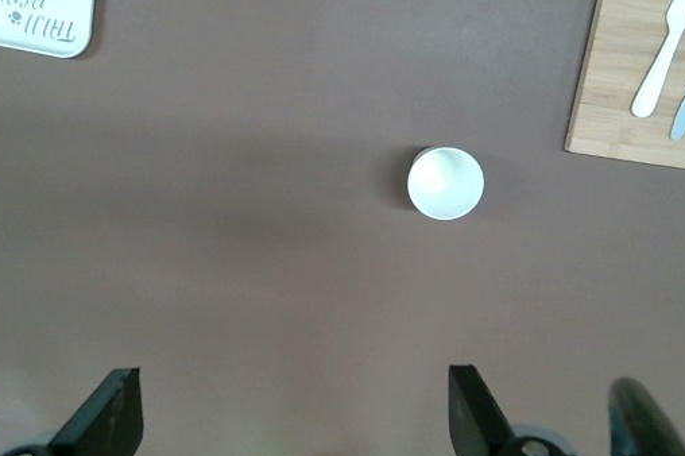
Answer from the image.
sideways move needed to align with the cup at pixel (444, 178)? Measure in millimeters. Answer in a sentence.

Measured sideways from the fingers, the position of the cup at pixel (444, 178) is 133 millimeters to the right.

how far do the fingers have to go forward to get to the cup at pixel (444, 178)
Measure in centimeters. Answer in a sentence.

In the pointing direction, the distance still to close between the jaws and the cup at pixel (444, 178) is 38.1 centimeters.

